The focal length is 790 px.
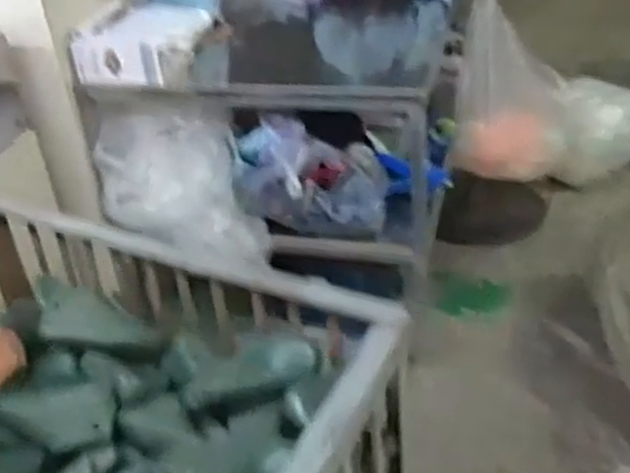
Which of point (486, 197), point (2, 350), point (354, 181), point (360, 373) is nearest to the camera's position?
point (360, 373)

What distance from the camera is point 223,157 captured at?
186.5cm

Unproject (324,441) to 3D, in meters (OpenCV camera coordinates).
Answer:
(0.009, 0.218, 0.873)

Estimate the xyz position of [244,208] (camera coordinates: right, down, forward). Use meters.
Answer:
(-0.176, -0.072, 1.947)

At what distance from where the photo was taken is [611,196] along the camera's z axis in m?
2.454

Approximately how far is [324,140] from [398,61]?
0.459 m

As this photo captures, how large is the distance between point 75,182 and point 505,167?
4.032 ft

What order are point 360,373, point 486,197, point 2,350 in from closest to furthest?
point 360,373
point 2,350
point 486,197

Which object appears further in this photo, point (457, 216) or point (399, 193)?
point (457, 216)

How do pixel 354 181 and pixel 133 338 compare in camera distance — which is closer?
pixel 133 338

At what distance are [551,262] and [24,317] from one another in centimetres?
142.2

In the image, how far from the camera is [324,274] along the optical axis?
6.651 ft

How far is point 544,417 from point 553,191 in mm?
846

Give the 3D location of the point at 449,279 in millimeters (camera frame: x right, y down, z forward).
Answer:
(393, 120, 2370)

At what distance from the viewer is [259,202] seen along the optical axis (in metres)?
1.854

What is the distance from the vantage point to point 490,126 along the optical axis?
2261mm

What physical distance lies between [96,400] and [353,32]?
52.17 inches

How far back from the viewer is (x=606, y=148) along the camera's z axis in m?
2.575

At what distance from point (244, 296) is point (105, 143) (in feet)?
2.926

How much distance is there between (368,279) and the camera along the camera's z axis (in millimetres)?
2099

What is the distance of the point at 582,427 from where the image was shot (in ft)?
6.180

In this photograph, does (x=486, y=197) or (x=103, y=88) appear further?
(x=486, y=197)

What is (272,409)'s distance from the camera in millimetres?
1142
